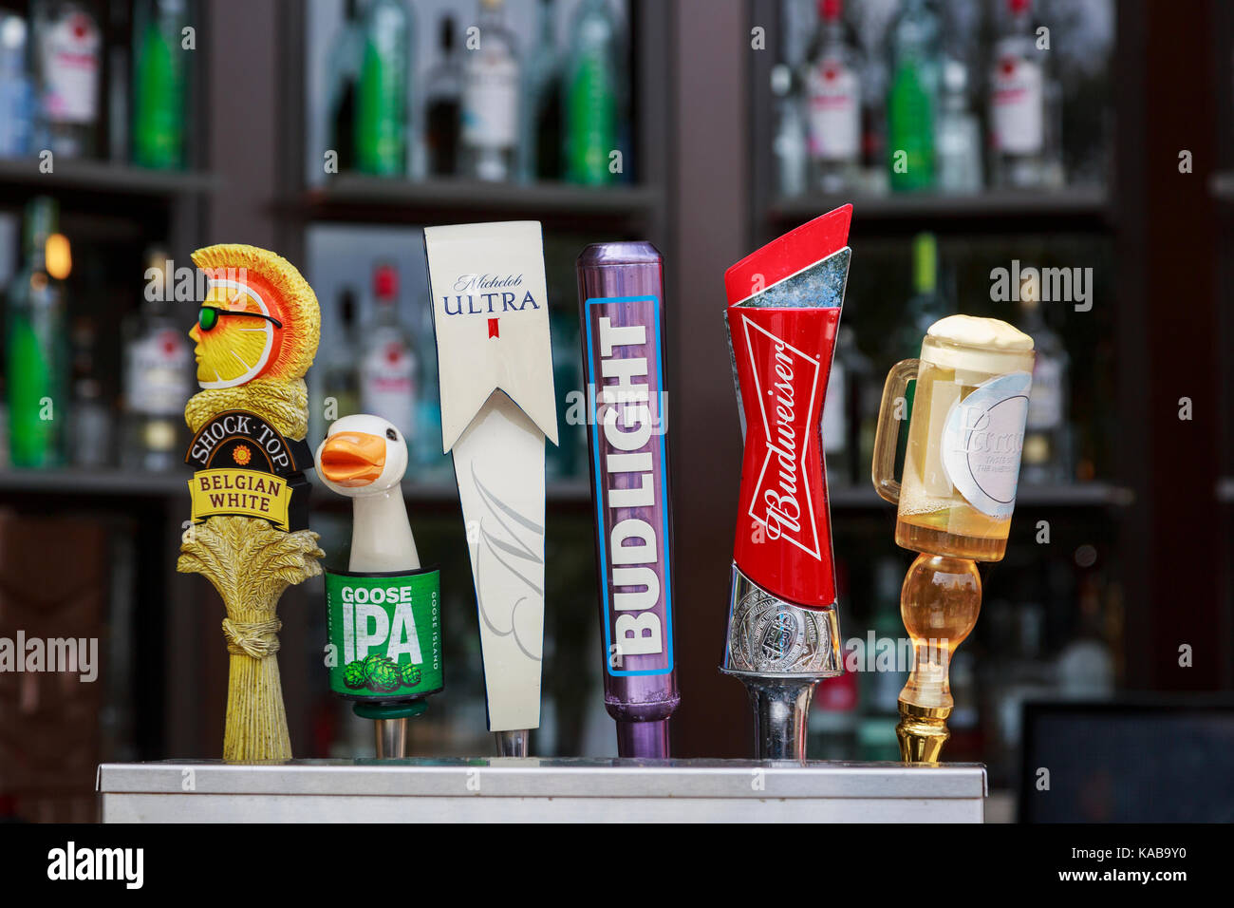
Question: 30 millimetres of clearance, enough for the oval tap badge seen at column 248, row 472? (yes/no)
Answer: No.

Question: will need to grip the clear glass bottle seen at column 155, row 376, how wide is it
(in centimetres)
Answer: Somewhere near 8.2 centimetres.

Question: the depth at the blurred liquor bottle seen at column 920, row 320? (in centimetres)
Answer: Approximately 225.4 centimetres.

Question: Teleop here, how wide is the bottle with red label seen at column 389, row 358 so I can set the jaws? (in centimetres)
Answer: I'd say 6.9 centimetres.

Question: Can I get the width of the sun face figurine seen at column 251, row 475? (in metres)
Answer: About 0.077 metres, judging by the image.

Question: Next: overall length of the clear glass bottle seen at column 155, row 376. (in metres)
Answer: I'd say 0.262 metres.

